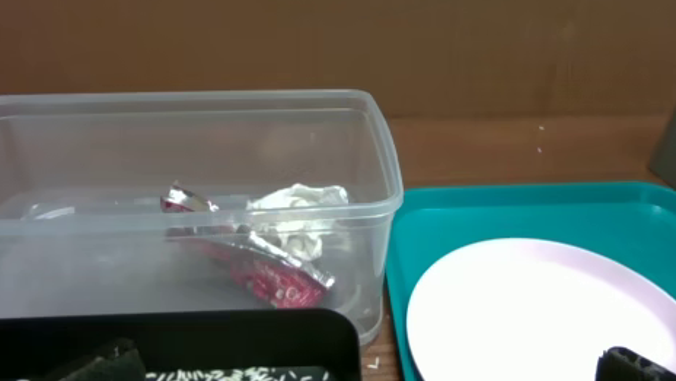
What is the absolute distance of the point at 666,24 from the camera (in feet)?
1.870

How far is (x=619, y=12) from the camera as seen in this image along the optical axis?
561mm

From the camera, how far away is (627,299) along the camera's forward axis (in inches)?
12.11

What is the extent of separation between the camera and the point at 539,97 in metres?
0.614

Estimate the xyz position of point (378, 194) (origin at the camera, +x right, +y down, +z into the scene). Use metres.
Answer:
(0.029, 0.003, 0.331)

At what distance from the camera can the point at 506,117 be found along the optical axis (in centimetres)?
62.0

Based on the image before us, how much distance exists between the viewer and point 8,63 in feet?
1.896

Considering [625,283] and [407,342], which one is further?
[625,283]

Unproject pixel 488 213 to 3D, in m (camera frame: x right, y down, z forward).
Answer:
(0.138, 0.021, 0.424)

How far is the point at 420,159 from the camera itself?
20.57 inches

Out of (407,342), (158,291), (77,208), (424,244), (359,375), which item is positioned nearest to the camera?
(359,375)

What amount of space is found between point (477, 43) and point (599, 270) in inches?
13.62

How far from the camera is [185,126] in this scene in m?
0.409

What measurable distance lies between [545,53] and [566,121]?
0.096 meters

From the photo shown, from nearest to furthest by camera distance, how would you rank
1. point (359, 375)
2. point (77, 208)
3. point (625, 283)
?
1. point (359, 375)
2. point (625, 283)
3. point (77, 208)

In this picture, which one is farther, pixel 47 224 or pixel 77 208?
pixel 77 208

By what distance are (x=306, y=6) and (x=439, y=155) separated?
0.228m

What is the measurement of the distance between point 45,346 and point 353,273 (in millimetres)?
180

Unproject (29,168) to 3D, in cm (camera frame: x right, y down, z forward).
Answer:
(-26.1, -1.8, 41.9)

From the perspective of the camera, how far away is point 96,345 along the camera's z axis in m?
0.280

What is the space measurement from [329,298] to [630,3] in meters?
0.541

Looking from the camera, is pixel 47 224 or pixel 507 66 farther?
pixel 507 66

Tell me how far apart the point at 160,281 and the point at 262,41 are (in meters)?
0.376
